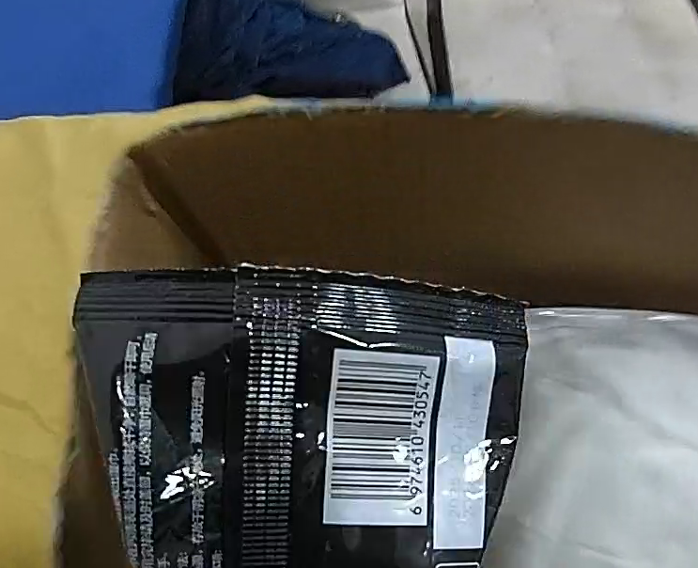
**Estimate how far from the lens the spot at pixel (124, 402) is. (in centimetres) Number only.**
8.1

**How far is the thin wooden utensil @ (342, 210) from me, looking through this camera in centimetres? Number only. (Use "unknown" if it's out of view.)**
unknown

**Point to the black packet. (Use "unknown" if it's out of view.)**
(298, 486)

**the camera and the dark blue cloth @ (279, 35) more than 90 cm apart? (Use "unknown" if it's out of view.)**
No

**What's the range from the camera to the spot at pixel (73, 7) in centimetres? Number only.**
50.6

